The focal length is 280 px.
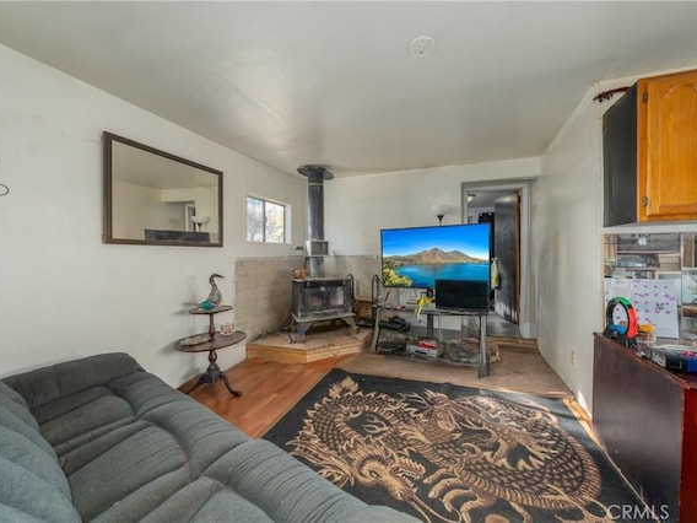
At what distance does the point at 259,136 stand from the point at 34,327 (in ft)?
7.04

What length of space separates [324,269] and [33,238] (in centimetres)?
282

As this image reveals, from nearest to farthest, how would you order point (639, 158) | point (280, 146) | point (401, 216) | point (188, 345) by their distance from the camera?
point (639, 158) → point (188, 345) → point (280, 146) → point (401, 216)

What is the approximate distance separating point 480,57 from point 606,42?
637mm

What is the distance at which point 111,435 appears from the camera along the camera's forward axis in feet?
4.28

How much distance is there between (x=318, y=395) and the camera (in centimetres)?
244

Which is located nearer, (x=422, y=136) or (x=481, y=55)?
(x=481, y=55)

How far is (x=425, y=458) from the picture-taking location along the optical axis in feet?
5.42

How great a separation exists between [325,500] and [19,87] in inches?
105

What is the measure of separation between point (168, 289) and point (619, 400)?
10.7 feet

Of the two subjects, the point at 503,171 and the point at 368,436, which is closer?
the point at 368,436

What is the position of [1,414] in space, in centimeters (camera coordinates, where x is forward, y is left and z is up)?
(105, 118, -52)

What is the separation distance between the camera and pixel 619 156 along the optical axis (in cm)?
154

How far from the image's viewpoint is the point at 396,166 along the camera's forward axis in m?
3.79

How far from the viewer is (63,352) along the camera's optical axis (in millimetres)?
1922

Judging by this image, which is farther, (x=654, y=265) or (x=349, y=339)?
(x=349, y=339)

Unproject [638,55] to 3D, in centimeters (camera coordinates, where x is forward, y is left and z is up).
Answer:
(152, -167, 118)

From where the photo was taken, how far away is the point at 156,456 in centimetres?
116

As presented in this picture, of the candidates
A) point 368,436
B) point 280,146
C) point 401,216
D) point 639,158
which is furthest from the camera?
point 401,216

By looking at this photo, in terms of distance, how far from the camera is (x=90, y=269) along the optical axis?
6.73 ft

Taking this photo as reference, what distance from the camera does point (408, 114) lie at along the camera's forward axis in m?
2.31

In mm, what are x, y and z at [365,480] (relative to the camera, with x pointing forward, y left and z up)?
(1514, -98, -1171)

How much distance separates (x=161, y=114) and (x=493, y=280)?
373 cm
